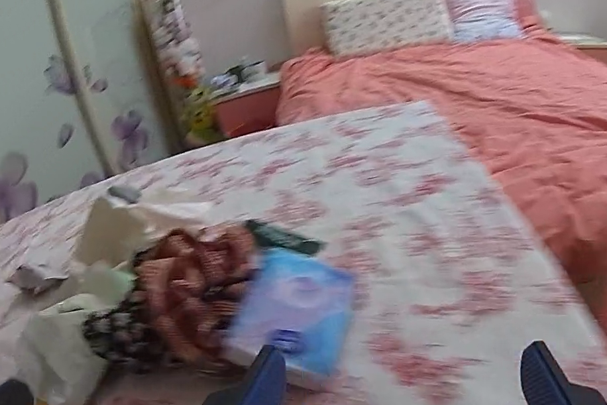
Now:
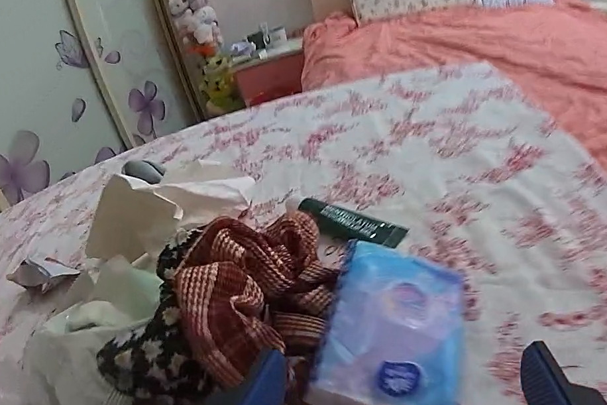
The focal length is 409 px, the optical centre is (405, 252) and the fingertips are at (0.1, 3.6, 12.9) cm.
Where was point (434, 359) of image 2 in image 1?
[316, 330]
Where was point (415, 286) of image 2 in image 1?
[312, 280]
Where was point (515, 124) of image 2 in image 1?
[433, 156]
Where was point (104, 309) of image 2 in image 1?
[88, 299]
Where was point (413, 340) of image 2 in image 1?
[301, 316]
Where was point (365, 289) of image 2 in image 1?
[270, 279]
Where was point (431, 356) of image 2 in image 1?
[313, 328]
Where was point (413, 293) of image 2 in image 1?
[309, 284]
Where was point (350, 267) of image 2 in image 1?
[266, 266]
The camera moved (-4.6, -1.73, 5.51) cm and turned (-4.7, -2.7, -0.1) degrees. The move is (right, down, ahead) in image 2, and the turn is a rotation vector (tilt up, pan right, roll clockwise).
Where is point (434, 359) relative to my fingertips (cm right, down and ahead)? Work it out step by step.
In image 1: (316, 330)
Lens distortion: small
Without the rotation = (316, 330) rotated by (4.7, 2.7, 0.1) degrees = (337, 295)
Disparity in x = 337 - 434 = -97 px
Pixels from centre = 337 - 405 = -68 px
Depth = (focal length * move right - pixels from centre * move ahead) / disparity = (409 * (-4.6) - (-68) * 5.51) / (-97) = (-1881.4 - (-374.68)) / (-97) = -1506.72 / (-97) = 15.5 cm
Right of the camera = (x - centre x) * depth / focal length = (434 - 405) * 15.5 / 409 = 1.1 cm
Down from the camera = (y - centre y) * depth / focal length = (359 - 252) * 15.5 / 409 = 4.1 cm
From the fingertips = (right, down, depth) - fingertips = (1.1, 4.1, 15.5) - (0.1, 3.6, 12.9) = (1.0, 0.5, 2.6) cm
Between the fingers? no
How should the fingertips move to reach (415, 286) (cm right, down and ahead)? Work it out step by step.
In image 1: (312, 280)
Lens distortion: small
Without the rotation = (312, 280) rotated by (4.7, 2.7, 0.1) degrees = (332, 246)
Disparity in x = 332 - 415 = -83 px
Pixels from centre = 332 - 405 = -73 px
Depth = (focal length * move right - pixels from centre * move ahead) / disparity = (409 * (-4.6) - (-73) * 5.51) / (-83) = (-1881.4 - (-402.23)) / (-83) = -1479.17 / (-83) = 17.8 cm
Right of the camera = (x - centre x) * depth / focal length = (415 - 405) * 17.8 / 409 = 0.4 cm
Down from the camera = (y - centre y) * depth / focal length = (286 - 252) * 17.8 / 409 = 1.5 cm
From the fingertips = (right, down, depth) - fingertips = (0.4, 1.5, 17.8) - (0.1, 3.6, 12.9) = (0.3, -2.1, 4.9) cm
Between the fingers? no
